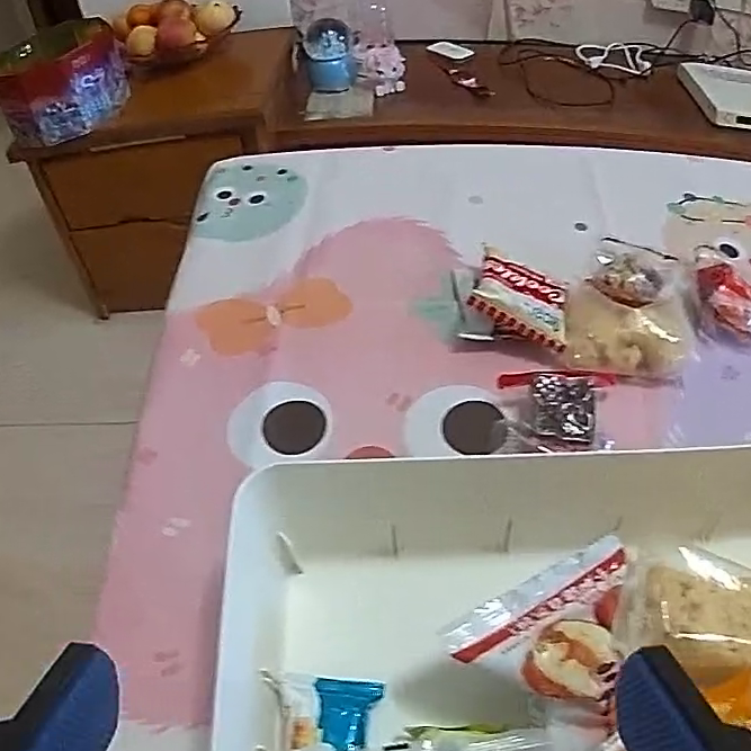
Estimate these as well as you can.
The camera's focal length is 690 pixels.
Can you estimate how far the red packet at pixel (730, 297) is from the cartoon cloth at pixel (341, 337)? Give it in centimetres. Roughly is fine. 27
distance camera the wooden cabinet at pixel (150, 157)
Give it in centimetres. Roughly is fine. 109
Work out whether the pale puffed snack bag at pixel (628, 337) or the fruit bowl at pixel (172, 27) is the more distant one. fruit bowl
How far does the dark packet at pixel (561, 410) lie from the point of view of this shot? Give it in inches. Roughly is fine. 16
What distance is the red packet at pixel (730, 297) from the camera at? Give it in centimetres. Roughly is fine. 42
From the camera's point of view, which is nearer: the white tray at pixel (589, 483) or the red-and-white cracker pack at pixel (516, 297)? white tray
